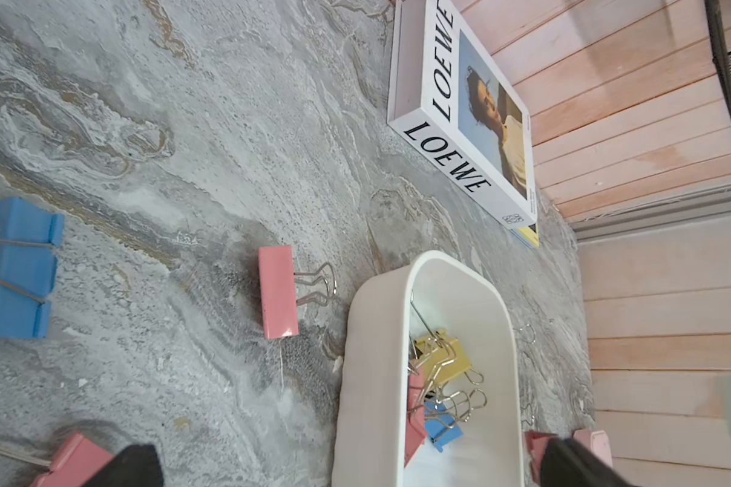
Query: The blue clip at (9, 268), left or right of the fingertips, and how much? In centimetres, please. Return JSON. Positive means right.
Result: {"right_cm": -13.0}
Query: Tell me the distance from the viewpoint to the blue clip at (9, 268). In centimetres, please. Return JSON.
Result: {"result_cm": 15.5}
